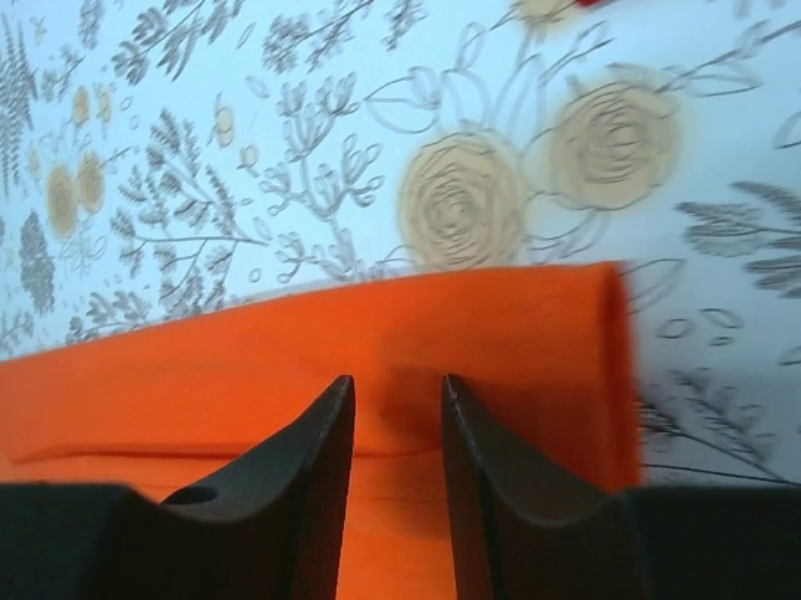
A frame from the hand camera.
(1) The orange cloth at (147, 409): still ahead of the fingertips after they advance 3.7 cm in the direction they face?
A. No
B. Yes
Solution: B
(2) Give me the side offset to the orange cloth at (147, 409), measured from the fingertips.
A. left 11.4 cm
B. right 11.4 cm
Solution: A
